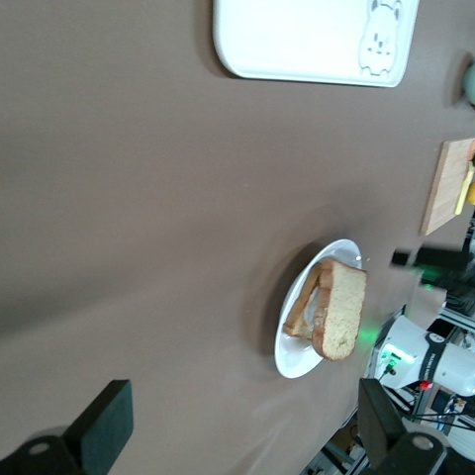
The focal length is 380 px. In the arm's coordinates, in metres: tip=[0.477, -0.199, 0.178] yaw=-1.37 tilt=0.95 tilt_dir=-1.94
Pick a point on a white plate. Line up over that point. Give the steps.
White plate: pixel (297, 356)
Where the gripper would land: (54, 246)
Offset right in the picture ≈ 0.259 m
Offset up in the picture ≈ -0.315 m
Picture right, in the arm's axes = (cos(yaw), sin(yaw)) = (cos(-1.37), sin(-1.37)) = (0.199, -0.980)
Picture up, in the arm's axes = (-sin(yaw), cos(yaw)) = (0.980, 0.199)
Move = offset right · picture right + offset up · picture up = 0.259 · (0.199, -0.980) + (-0.315) · (0.980, 0.199) = (-0.257, -0.317) m
Goal = tip + move = (0.477, -0.199) + (-0.257, -0.317) = (0.220, -0.516) m
Length of the move = √((-0.257)² + (-0.317)²) = 0.408 m
Lined up to begin with (within 0.02 m)? 0.408 ≥ 0.02, so no
